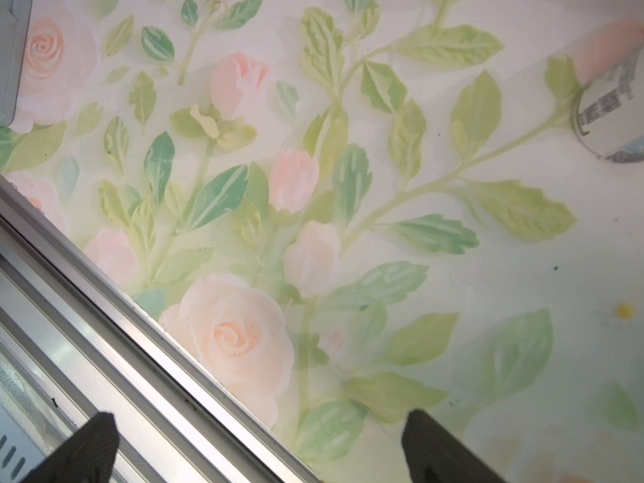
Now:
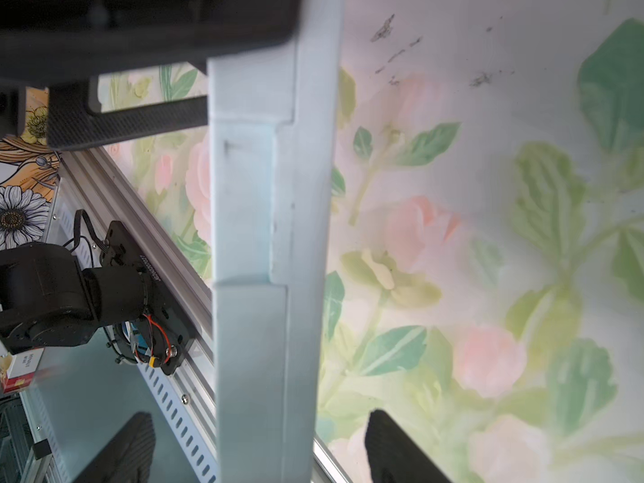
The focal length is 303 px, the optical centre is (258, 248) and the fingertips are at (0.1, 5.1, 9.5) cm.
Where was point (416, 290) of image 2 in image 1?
[237, 133]
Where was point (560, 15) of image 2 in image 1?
out of view
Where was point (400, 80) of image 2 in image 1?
out of view
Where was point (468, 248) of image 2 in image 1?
[274, 91]
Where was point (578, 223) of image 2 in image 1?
[340, 61]
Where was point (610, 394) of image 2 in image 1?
[369, 180]
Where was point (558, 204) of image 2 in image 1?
[329, 49]
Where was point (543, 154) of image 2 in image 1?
[317, 15]
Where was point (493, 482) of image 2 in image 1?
[304, 286]
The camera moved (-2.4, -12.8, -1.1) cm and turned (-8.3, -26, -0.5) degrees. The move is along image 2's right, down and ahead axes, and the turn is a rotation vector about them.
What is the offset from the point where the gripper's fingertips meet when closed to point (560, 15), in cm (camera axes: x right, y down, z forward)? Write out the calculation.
Same point in image 1: out of view, so can't triangulate
Estimated depth ~ 15.1 cm
Right of the camera ~ 15.1 cm
Down from the camera ~ -10.9 cm
Offset = (right, down, depth) - fingertips = (15.1, -10.9, 15.1) - (0.1, 5.1, 9.5) = (15.0, -16.0, 5.6) cm
Is that point where the fingertips would close? no
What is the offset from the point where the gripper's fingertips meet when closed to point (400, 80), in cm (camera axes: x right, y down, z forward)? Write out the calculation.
Same point in image 1: out of view, so can't triangulate
Estimated depth ~ 19.5 cm
Right of the camera ~ 9.1 cm
Down from the camera ~ -10.1 cm
Offset = (right, down, depth) - fingertips = (9.1, -10.1, 19.5) - (0.1, 5.1, 9.5) = (9.0, -15.2, 10.0) cm
Is that point where the fingertips would close? no
